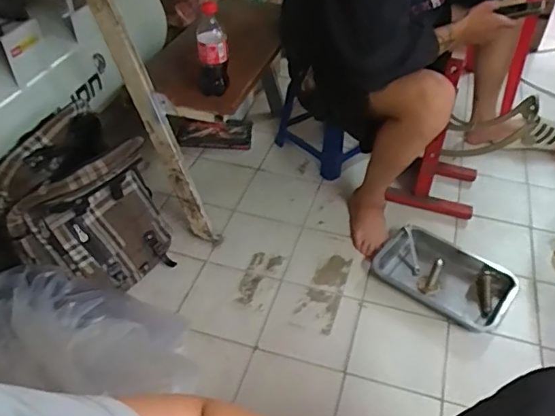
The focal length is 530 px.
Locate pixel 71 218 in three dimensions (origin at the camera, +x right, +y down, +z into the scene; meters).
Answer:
(-0.415, 0.021, 1.079)

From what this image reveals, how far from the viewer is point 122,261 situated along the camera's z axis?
1156mm

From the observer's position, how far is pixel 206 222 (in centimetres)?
128.6

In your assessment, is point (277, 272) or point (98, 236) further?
point (277, 272)

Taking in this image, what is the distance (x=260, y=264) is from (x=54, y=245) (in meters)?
0.463

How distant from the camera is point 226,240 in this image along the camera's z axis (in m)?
1.337

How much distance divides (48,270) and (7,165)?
206 mm

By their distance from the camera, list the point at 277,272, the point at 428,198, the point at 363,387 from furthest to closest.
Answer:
the point at 428,198, the point at 277,272, the point at 363,387

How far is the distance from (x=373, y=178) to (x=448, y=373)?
0.466 m

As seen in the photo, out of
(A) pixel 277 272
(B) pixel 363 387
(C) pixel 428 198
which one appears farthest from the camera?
(C) pixel 428 198

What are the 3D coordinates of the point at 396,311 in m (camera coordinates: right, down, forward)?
(0.271, 0.236, 1.216)

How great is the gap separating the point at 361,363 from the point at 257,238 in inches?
16.01

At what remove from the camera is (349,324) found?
117.5 cm

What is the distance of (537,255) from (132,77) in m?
1.055

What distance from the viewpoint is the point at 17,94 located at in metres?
1.087

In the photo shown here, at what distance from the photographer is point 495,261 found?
1.328 m

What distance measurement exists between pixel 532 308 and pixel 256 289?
2.067 feet

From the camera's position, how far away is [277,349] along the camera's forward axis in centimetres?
113.7

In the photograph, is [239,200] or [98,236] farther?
[239,200]

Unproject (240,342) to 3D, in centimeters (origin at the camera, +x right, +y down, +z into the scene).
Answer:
(-7.9, 28.7, 114.3)

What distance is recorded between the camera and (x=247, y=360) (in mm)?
1112

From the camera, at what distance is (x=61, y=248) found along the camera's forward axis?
3.555 ft

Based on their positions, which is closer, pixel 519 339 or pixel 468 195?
pixel 519 339
